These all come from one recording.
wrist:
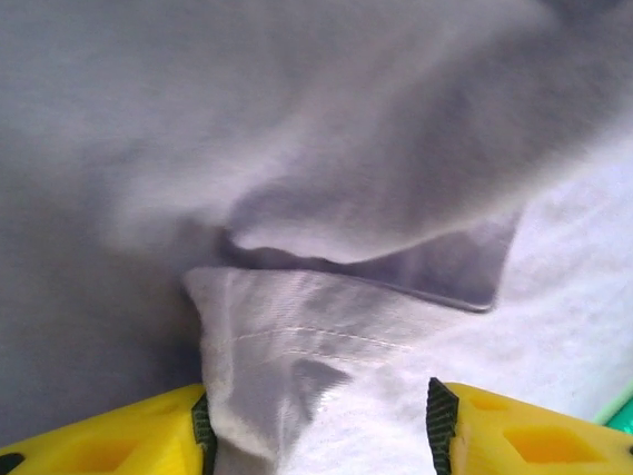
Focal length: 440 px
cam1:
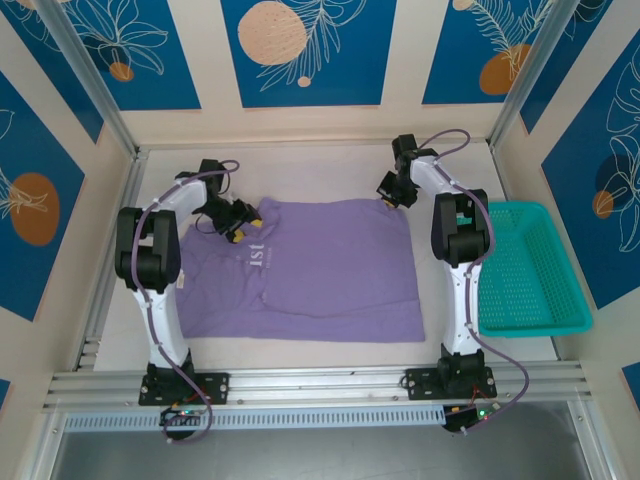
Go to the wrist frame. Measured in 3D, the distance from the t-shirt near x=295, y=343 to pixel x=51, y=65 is 8.1 cm.
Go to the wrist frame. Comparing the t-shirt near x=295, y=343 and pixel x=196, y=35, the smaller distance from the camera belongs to pixel x=196, y=35.
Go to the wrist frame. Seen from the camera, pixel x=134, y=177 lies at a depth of 7.9 cm.
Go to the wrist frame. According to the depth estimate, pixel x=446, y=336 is 17.4 cm from the camera.
